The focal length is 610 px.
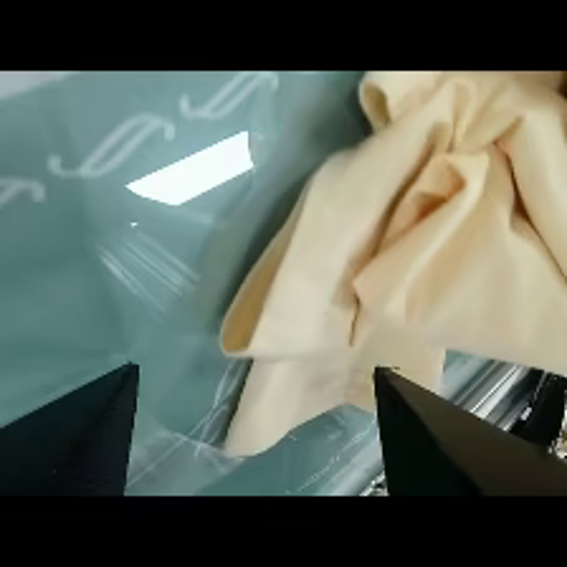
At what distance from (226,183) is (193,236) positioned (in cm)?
1.8

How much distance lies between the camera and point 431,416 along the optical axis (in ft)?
0.304

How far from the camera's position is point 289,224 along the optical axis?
194 mm

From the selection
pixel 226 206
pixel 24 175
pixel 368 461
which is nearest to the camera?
pixel 24 175

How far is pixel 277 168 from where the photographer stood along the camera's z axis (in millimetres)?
185

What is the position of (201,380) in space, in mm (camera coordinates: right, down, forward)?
(-22, 30, 210)

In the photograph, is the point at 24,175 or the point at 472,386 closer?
the point at 24,175

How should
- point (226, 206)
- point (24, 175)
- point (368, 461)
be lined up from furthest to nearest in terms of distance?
point (368, 461) → point (226, 206) → point (24, 175)

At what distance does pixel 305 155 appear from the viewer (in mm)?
192

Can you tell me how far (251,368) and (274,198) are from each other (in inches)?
2.66

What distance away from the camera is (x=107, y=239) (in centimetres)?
15.3

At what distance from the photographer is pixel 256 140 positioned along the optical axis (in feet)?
0.570

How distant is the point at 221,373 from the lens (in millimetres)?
217

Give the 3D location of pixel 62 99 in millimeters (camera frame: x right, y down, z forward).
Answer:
(-42, -41, 127)

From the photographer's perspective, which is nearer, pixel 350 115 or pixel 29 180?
pixel 29 180

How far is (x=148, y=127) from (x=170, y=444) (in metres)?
0.116

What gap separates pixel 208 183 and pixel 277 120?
0.093ft

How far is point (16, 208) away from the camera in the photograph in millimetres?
131

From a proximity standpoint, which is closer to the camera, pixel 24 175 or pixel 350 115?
pixel 24 175

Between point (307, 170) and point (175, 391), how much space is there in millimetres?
84

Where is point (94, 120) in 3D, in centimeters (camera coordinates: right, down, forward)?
(-3.7, -3.8, 13.5)

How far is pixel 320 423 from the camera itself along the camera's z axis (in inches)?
11.82
